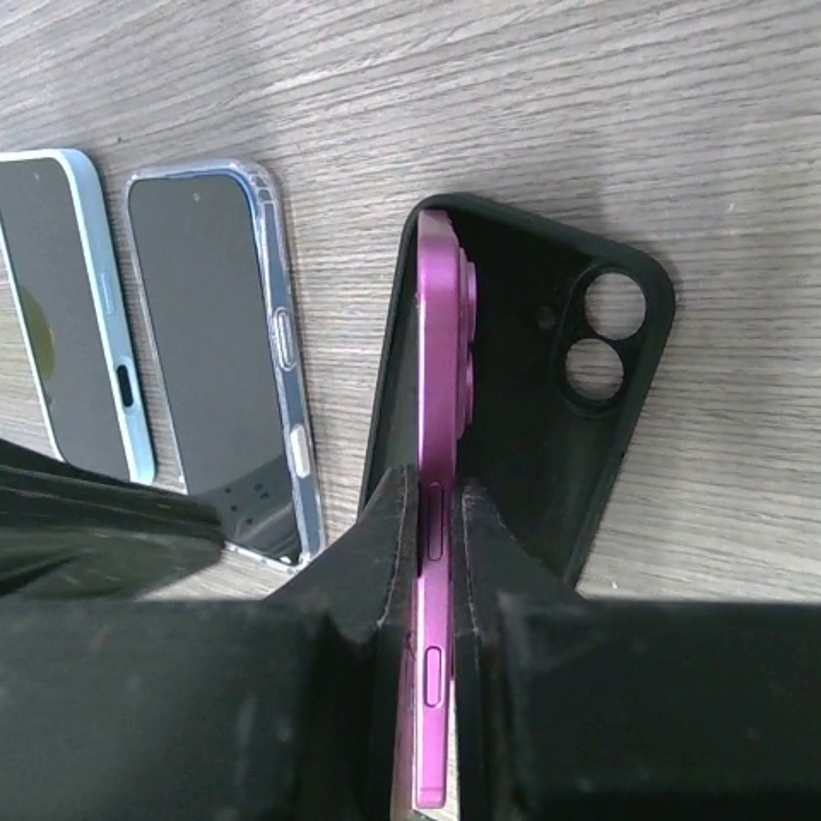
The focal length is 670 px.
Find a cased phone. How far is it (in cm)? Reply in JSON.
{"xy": [209, 248], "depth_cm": 22.7}
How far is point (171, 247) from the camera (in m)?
0.238
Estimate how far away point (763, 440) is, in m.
0.156
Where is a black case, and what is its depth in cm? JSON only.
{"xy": [543, 445], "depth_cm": 18.5}
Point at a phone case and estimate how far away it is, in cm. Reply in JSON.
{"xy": [88, 195], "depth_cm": 26.3}
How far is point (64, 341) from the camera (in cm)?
30.1
